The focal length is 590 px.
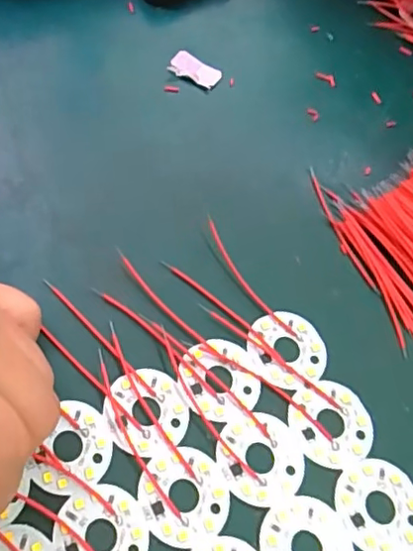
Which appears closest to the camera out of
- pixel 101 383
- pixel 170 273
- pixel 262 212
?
pixel 101 383

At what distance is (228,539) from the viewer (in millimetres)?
209

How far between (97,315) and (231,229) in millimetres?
72

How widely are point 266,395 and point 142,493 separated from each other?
0.193ft

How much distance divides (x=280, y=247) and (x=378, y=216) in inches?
1.87

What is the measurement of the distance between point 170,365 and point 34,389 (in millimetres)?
64

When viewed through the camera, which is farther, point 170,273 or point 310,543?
point 170,273

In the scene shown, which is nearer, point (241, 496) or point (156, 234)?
point (241, 496)

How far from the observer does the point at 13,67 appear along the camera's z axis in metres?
0.284

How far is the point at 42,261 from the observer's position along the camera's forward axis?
0.240 metres

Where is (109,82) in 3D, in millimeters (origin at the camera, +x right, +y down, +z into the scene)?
(-49, -98, 286)

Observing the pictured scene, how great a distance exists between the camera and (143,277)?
24.5 centimetres

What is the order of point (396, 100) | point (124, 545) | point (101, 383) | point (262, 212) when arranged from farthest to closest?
point (396, 100) → point (262, 212) → point (101, 383) → point (124, 545)

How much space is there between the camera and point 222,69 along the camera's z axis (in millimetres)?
307

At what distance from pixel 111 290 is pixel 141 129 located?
3.44 inches

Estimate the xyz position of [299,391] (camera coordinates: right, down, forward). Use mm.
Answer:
(34, 43, 237)

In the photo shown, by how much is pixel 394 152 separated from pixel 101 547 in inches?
8.77

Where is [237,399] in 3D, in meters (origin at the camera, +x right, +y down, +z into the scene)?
(0.010, 0.046, 0.231)

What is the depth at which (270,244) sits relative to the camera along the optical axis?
0.265 metres

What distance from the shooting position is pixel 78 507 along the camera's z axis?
20.3 cm

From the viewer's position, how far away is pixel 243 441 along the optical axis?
0.225 metres

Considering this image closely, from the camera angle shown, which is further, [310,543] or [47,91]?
[47,91]

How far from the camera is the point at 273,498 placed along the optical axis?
0.218 metres
